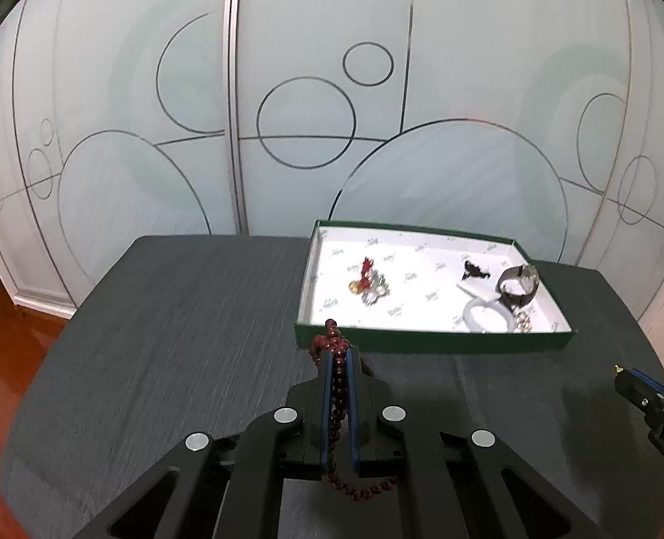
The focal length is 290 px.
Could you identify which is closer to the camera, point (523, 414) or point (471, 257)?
point (523, 414)

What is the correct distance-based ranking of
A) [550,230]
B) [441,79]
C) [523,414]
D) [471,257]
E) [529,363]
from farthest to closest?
[550,230] > [471,257] > [441,79] > [529,363] > [523,414]

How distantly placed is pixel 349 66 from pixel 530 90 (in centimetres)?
29.1

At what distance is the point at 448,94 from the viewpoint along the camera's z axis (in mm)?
344

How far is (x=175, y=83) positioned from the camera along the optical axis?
1.134 ft

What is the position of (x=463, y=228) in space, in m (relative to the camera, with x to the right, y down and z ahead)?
(0.235, -0.077, 0.476)

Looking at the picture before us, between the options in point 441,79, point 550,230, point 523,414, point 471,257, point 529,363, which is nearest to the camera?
point 523,414

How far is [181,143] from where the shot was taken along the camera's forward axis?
16.20 inches

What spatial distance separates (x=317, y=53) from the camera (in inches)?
12.80

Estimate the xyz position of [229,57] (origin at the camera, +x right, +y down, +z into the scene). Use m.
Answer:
(-0.155, -0.321, 0.324)

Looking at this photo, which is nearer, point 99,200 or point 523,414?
point 523,414

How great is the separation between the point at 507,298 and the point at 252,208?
0.426 meters

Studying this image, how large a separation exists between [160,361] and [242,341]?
9.6 cm

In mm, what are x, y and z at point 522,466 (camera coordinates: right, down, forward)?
(44, 45, 44)

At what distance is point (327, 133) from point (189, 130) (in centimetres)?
23.3

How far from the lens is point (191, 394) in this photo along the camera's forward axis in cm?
22.9

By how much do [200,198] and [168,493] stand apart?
1.678 ft

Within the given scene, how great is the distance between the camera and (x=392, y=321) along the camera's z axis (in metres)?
0.311

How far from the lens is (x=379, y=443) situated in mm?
63

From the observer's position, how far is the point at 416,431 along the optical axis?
0.204ft

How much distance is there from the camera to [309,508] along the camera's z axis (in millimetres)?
157

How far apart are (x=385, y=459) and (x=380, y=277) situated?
0.315 meters

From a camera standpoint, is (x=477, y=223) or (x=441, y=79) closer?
(x=441, y=79)
